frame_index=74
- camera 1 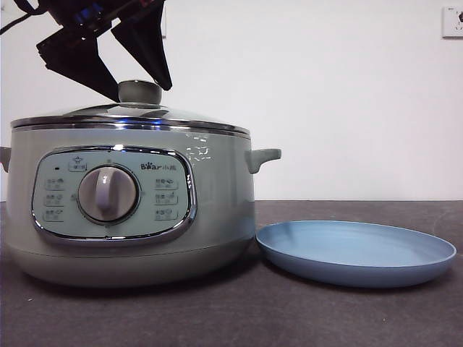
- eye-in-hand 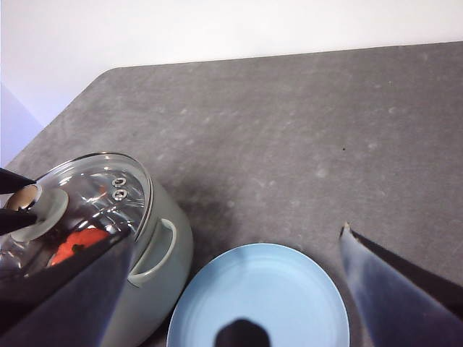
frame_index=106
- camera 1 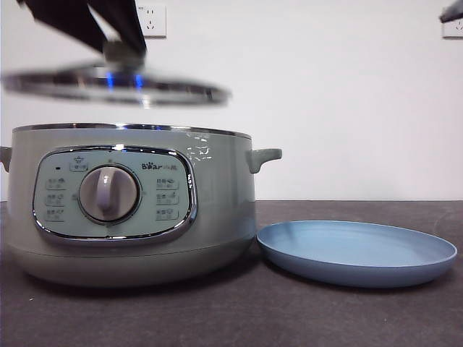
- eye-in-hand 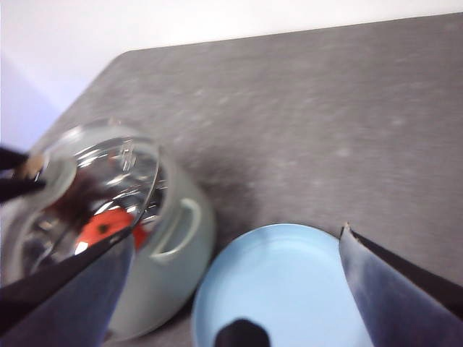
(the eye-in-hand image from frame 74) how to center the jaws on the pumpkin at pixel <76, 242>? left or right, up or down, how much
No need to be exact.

The lateral and vertical move bringing the gripper in line with the pumpkin at pixel <76, 242> is 8 inches to the left and 6 inches down.

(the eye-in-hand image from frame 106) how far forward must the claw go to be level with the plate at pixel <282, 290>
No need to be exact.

The axial distance from the jaws to the plate at pixel <282, 290> is 7 inches.

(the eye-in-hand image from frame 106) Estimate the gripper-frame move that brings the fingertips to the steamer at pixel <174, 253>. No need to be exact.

Reaching the steamer at pixel <174, 253> means the fingers travel 2 inches to the left, 5 inches down and 6 inches forward.

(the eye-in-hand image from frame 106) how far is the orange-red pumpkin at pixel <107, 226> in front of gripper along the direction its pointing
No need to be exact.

Projected onto the approach axis, the distance from the fingertips to the orange-red pumpkin at pixel <107, 226> comes to 9 inches.

